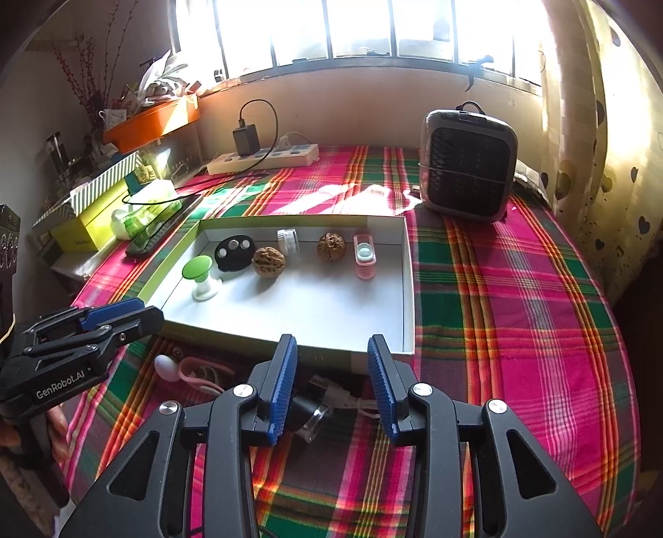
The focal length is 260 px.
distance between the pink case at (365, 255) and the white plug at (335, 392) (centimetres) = 12.0
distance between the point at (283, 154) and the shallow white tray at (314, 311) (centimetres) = 38.0
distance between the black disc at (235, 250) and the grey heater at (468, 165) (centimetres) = 27.2
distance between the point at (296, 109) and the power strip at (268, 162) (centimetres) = 17.9
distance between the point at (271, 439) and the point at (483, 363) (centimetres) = 16.5
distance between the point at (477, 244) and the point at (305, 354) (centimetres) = 22.6
